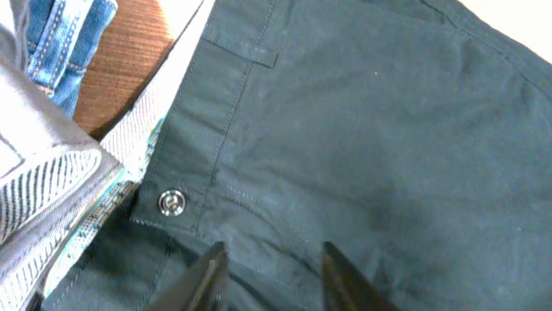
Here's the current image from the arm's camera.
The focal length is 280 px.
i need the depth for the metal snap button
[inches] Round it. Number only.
7

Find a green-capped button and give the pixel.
Not in this picture.

